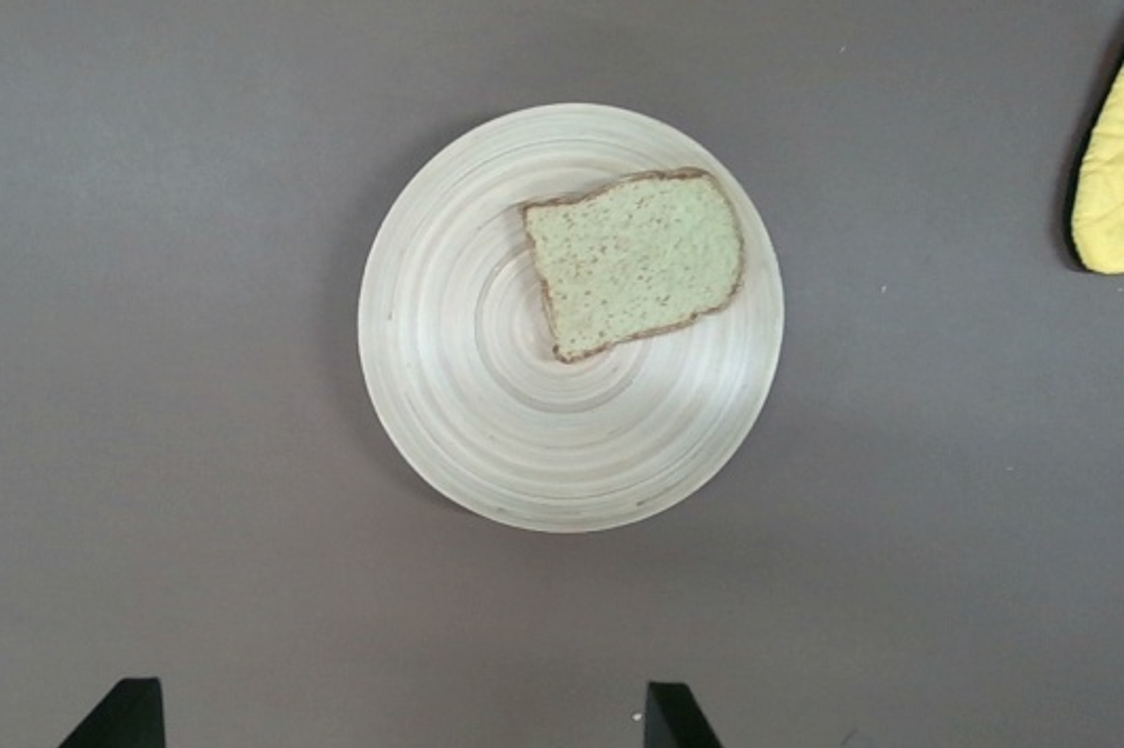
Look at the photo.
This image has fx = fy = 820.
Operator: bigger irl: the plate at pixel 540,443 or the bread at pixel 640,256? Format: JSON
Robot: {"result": "plate"}
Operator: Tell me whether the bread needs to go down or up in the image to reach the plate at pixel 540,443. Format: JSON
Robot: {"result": "down"}
